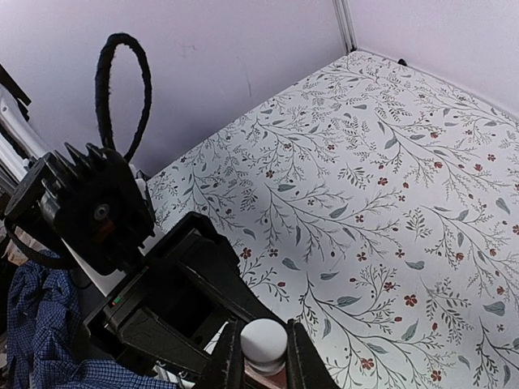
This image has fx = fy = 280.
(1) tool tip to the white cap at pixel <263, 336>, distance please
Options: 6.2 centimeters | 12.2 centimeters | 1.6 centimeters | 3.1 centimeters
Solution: 1.6 centimeters
